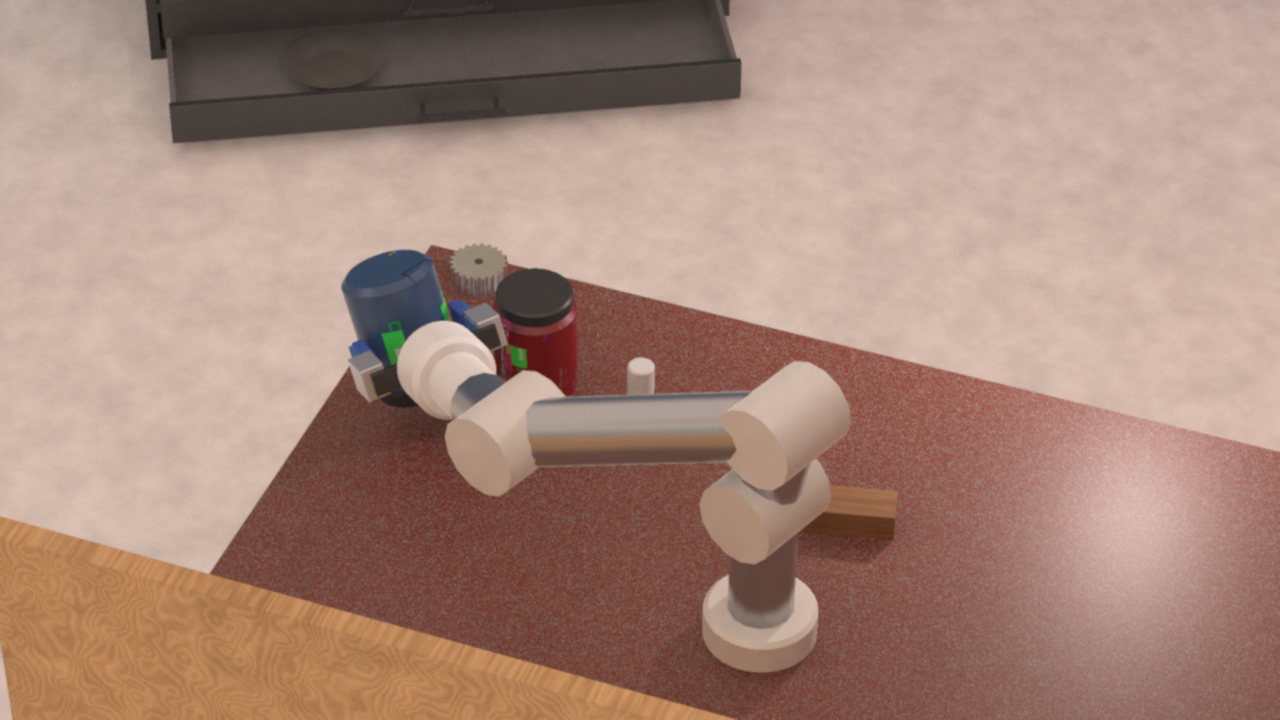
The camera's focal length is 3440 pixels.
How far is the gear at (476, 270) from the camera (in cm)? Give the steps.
Real span ≈ 5.4 cm
Opposite edges: (450, 270), (507, 270)
Span in pixels = 507 - 450 = 57 px
Depth = focal length × real span / span in pixels = 3440 × 5.4 / 57 = 325.9 cm
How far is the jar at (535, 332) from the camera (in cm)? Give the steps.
Real span ≈ 6.6 cm
Opposite edges: (504, 332), (576, 332)
Span in pixels = 576 - 504 = 72 px
Depth = focal length × real span / span in pixels = 3440 × 6.6 / 72 = 315.3 cm
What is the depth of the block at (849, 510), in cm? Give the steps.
Real span ≈ 4.3 cm
Opposite edges: (847, 535), (851, 487)
Span in pixels = √((851 - 847)² + (535 - 487)²) = 48 px
Depth = focal length × real span / span in pixels = 3440 × 4.3 / 48 = 308.2 cm
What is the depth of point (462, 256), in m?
3.274
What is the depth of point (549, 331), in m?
3.077
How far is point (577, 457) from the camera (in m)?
2.794
